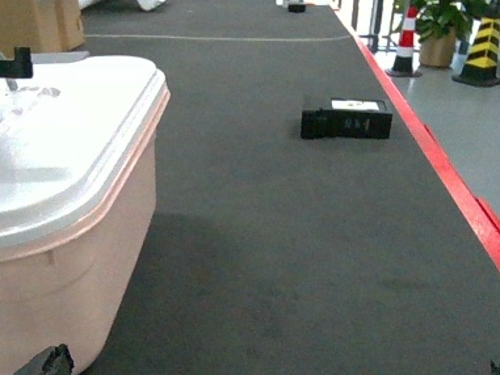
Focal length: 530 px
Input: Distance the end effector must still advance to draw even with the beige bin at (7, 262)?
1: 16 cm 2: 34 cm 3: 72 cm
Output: 1
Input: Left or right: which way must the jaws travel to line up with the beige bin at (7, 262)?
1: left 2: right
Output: 1
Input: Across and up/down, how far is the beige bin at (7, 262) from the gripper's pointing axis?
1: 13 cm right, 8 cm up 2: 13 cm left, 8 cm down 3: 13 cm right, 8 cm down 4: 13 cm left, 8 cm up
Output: 2
